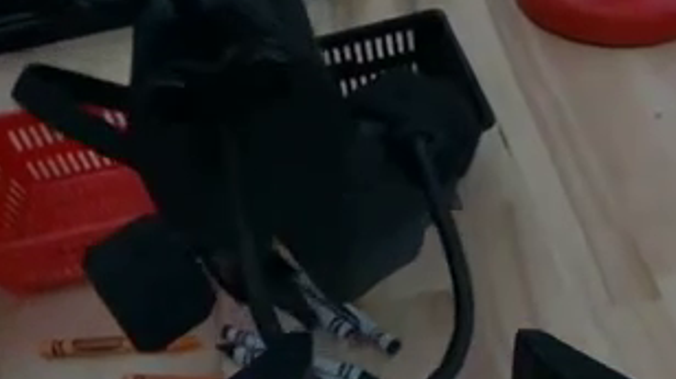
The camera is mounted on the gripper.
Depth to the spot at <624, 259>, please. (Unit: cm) 37.7 centimeters
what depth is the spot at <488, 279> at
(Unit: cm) 38.3 centimeters
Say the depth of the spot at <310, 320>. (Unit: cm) 37.6 centimeters
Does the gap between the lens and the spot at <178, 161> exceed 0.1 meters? yes
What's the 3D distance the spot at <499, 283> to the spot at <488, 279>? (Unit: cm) 0.6 centimeters
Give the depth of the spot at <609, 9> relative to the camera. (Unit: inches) 18.8 inches
